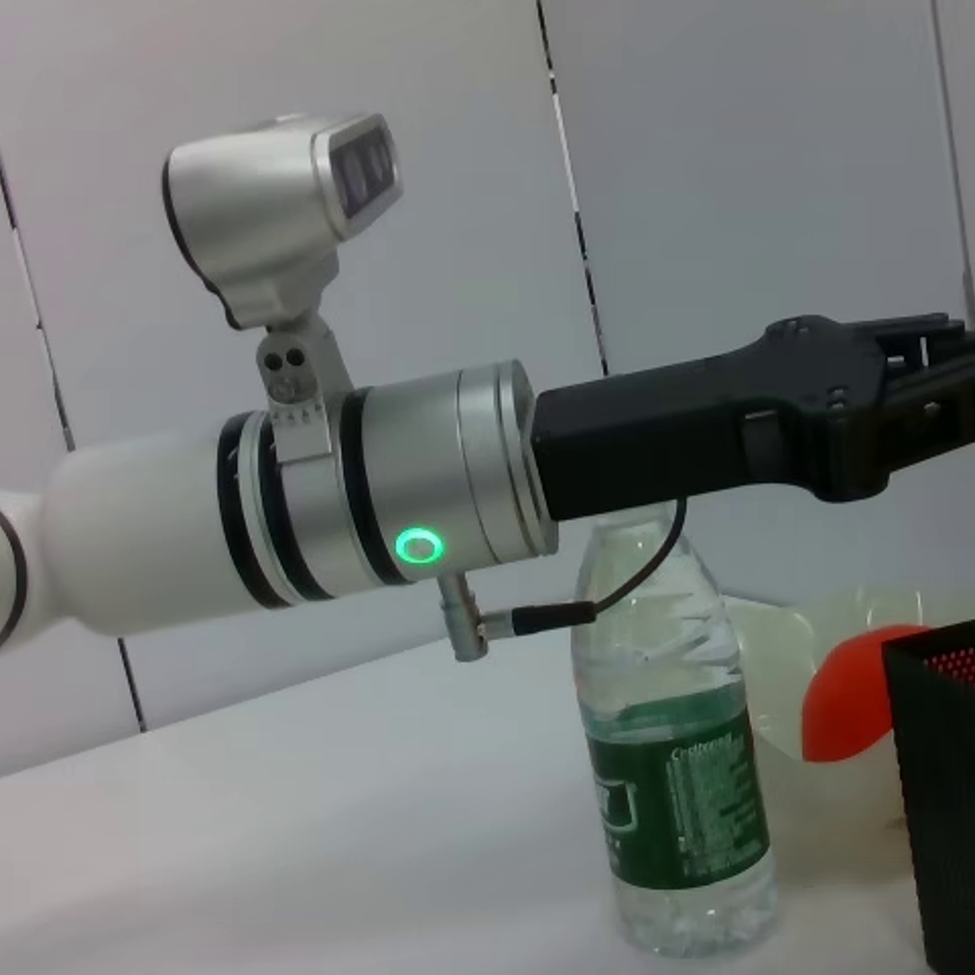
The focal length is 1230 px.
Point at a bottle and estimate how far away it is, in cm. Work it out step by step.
Location: (657, 661)
Edge pixels: (594, 764), (750, 736)
Size in the image = √((750 − 594)² + (764 − 736)²) = 158 px
True size ≈ 5.5 cm
Distance = focal length × true size / size in the image = 1230 × 5.5 / 158 = 42.8 cm
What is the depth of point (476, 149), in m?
0.925
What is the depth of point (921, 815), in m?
0.384
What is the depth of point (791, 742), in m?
0.598
